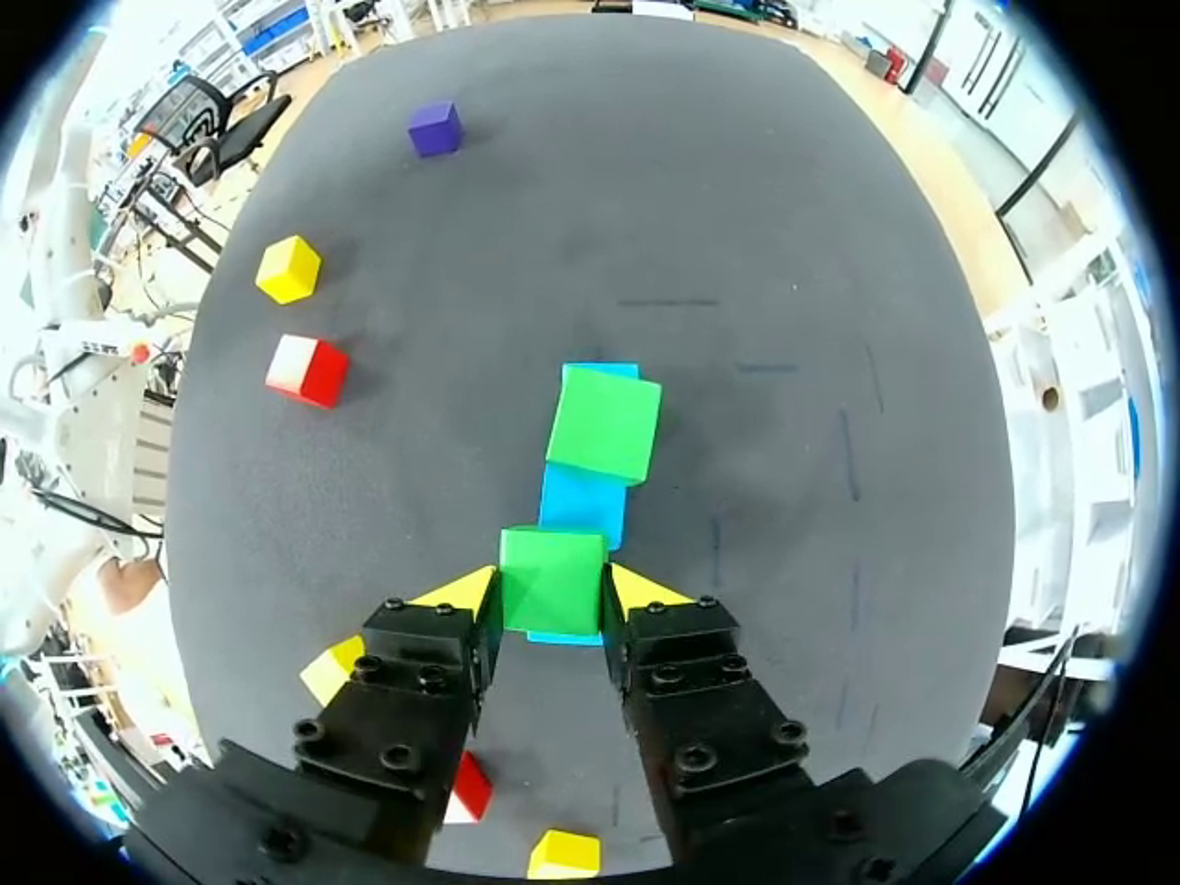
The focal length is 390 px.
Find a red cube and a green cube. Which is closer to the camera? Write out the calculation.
Red cube: pixel (308, 369), depth ≈ 15.7 cm
Green cube: pixel (609, 413), depth ≈ 11.4 cm
Compare the depths: 11.4 < 15.7
Closer to the camera: green cube
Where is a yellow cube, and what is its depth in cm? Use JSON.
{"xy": [288, 268], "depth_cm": 17.4}
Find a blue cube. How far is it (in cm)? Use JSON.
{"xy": [436, 129], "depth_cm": 19.8}
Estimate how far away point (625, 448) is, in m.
0.112
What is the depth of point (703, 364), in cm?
17.5
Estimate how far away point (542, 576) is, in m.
0.096
